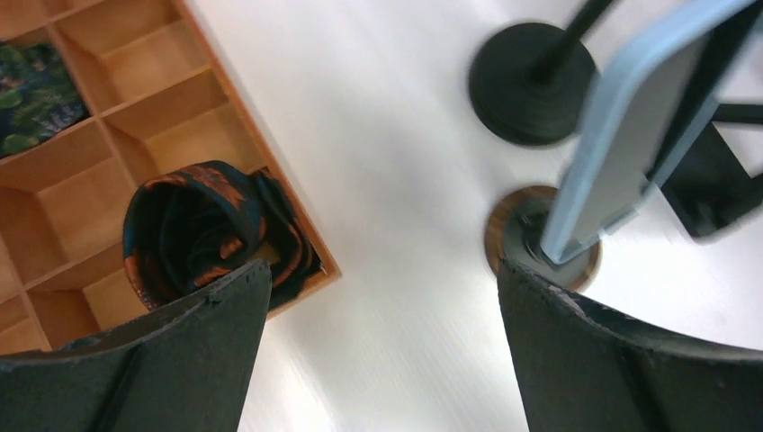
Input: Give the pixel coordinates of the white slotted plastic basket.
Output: White slotted plastic basket not visible.
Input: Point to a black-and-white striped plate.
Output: Not visible.
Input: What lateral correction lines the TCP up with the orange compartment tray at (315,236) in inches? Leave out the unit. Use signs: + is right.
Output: -1.7
